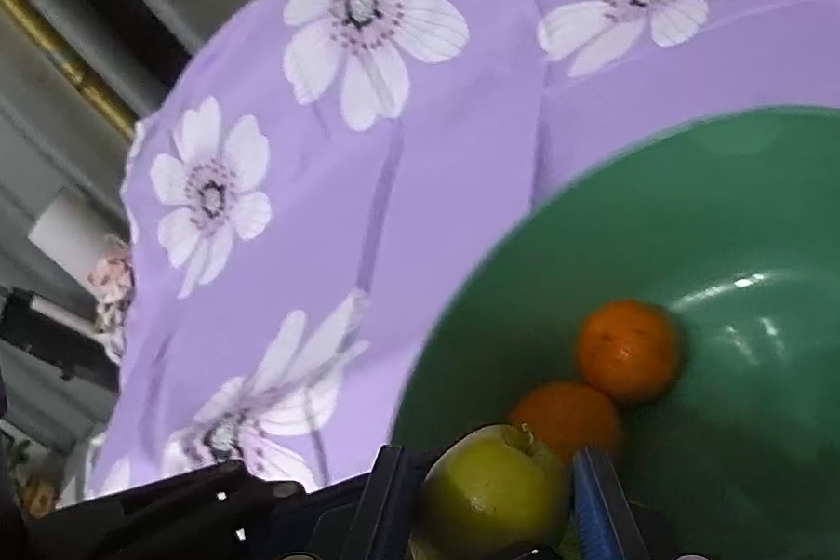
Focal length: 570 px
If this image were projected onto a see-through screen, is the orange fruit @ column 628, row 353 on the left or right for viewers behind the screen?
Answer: left
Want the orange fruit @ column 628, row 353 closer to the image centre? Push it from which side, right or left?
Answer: right
